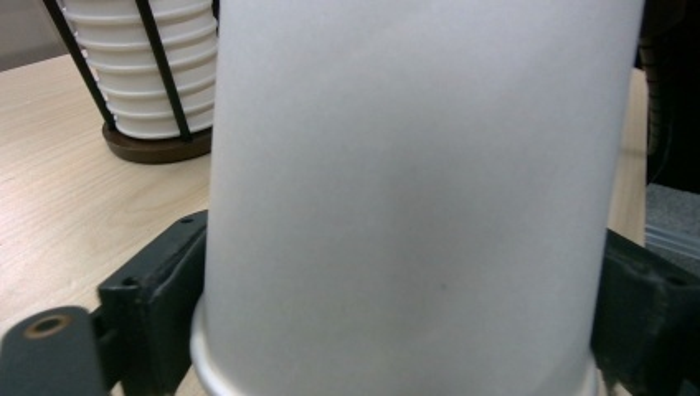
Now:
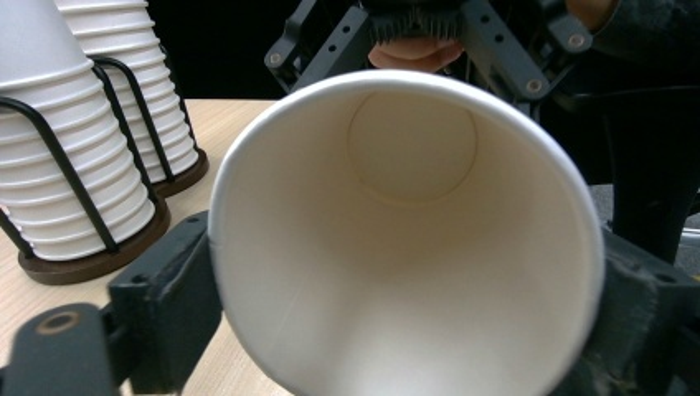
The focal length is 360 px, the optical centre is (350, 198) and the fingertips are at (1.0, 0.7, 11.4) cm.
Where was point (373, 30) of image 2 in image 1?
out of view
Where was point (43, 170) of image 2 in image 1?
[133, 36]
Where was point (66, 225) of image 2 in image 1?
[147, 100]
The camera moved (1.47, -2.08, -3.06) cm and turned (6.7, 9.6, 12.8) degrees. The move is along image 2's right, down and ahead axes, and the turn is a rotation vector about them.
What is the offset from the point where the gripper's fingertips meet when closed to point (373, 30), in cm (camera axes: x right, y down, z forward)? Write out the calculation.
Same point in image 1: out of view, so can't triangulate
Depth by eye ≈ 15.6 cm
Right of the camera = (x - centre x) * depth / focal length = (373 - 350) * 15.6 / 360 = 1.0 cm
Down from the camera = (y - centre y) * depth / focal length = (30 - 198) * 15.6 / 360 = -7.3 cm
From the fingertips = (right, down, depth) - fingertips = (1.0, -7.3, 15.6) - (1.0, 0.7, 11.4) = (0.0, -8.0, 4.2) cm
If I closed now, would that point be between the fingertips? no
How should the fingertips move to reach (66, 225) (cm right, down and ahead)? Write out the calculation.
Same point in image 1: (147, 100)
Lens distortion: small
With the camera's turn undone = (147, 100) rotated by (-6.7, -9.6, -12.8) degrees = (49, 193)
Disparity in y = 193 - 225 = -32 px
Pixels from centre = 193 - 198 = -5 px
Depth = (focal length * move down - pixels from centre * move ahead) / disparity = (360 * (-2.08) - (-5) * (-3.06)) / (-32) = (-748.8 - 15.3) / (-32) = -764.1 / (-32) = 23.9 cm
Right of the camera ≈ -19.1 cm
Down from the camera ≈ 1.8 cm
From the fingertips = (right, down, depth) - fingertips = (-19.1, 1.8, 23.9) - (1.0, 0.7, 11.4) = (-20.1, 1.1, 12.5) cm
If I closed now, would that point be between the fingertips? no
